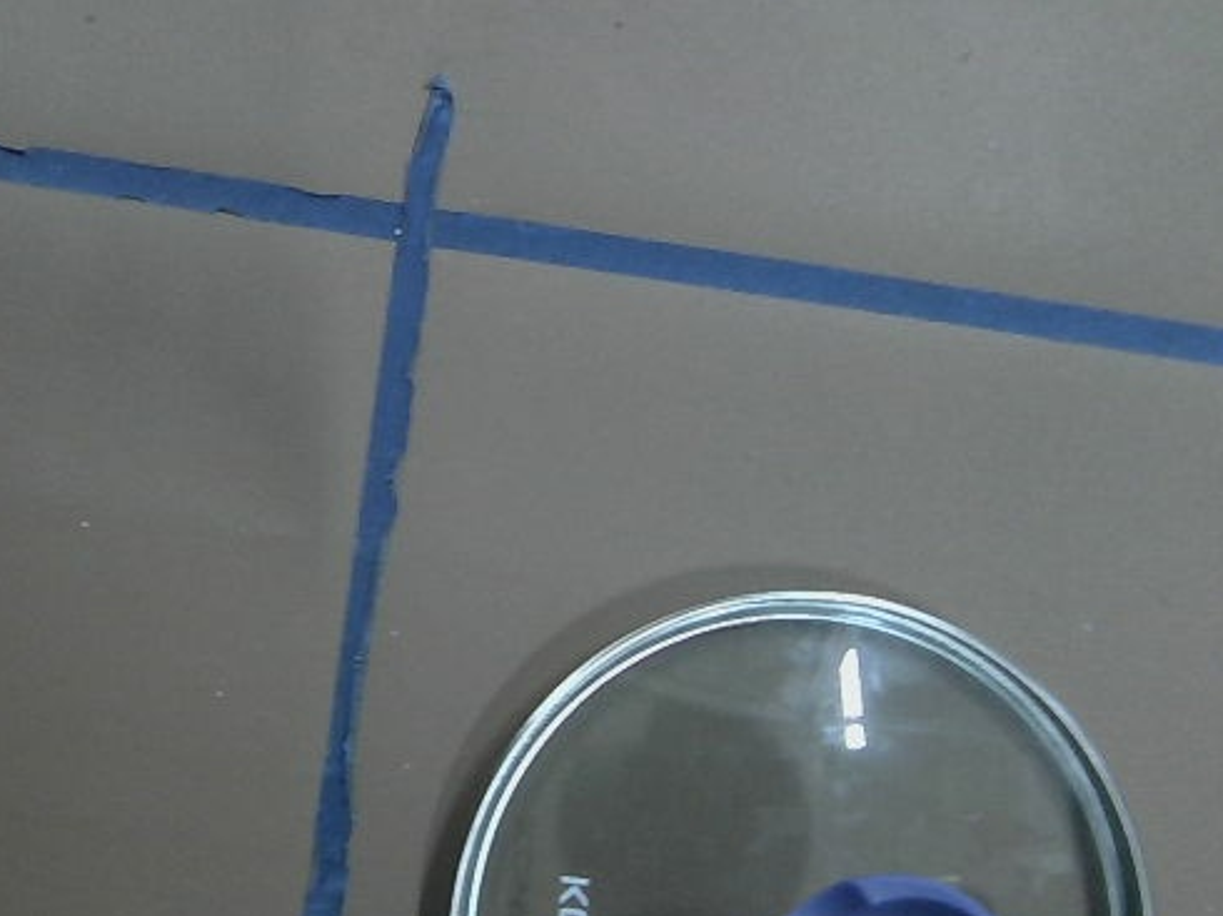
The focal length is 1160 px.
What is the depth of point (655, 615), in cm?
29.3
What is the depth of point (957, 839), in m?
0.294
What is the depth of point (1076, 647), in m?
0.300
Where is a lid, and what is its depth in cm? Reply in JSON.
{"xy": [794, 834], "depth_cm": 29.3}
